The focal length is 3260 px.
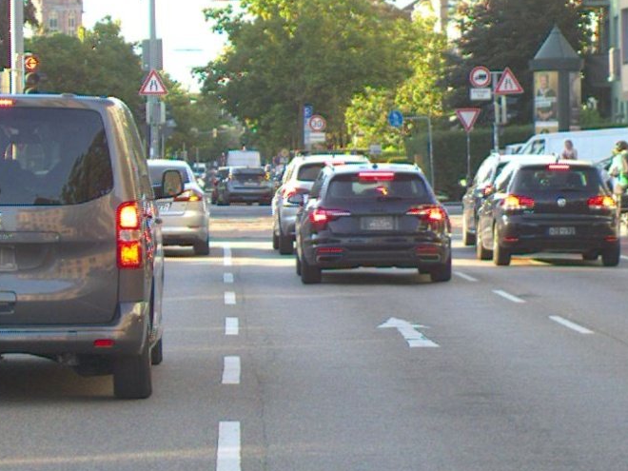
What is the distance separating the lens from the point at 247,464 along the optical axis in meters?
16.3

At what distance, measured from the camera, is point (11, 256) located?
19.2m

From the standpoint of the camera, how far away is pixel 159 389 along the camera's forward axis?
1967cm

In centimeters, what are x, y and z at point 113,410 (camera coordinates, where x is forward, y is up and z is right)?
(1968, -105, -121)

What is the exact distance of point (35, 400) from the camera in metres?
20.5

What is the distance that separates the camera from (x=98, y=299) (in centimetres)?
1918

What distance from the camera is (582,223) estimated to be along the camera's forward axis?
4469 cm

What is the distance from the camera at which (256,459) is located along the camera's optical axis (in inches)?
652

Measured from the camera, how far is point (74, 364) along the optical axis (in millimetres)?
19902

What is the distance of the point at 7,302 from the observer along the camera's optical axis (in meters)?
19.2
